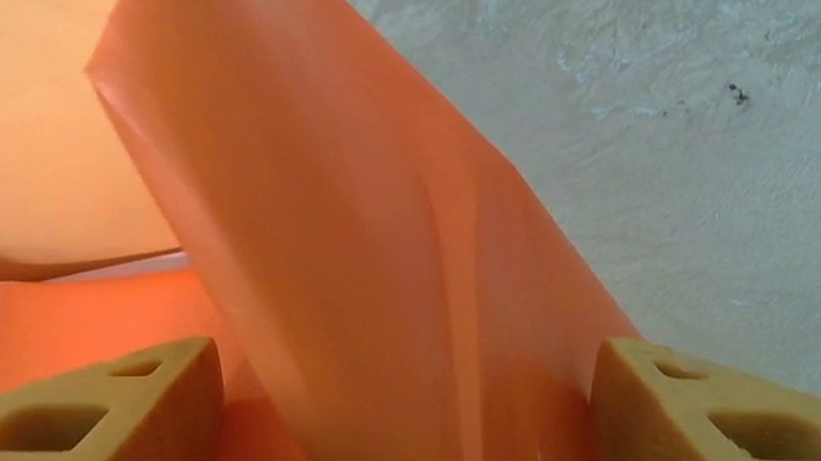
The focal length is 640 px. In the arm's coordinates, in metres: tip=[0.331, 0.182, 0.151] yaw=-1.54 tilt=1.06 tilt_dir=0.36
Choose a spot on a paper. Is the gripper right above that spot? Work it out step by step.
Paper: pixel (313, 175)
Spot straight below the gripper: (409, 369)
Offset right in the picture ≈ 0.006 m (as if seen from straight overhead; perspective puts the point's pixel left of the landing spot)
Offset up in the picture ≈ 0.016 m
Picture right, in the arm's axes = (cos(yaw), sin(yaw)) = (cos(-1.54), sin(-1.54)) = (0.031, -1.000)
Picture up, in the arm's axes = (-sin(yaw), cos(yaw)) = (1.000, 0.031)
Move = offset right × picture right + offset up × picture up = 0.006 × (0.031, -1.000) + 0.016 × (1.000, 0.031) = (0.016, -0.006) m
Goal = tip + move = (0.331, 0.182) + (0.016, -0.006) = (0.347, 0.176) m
Distance to move = √(0.016² + (-0.006)²) = 0.017 m
Lined up (within 0.02 m)? 0.017 < 0.02, so yes
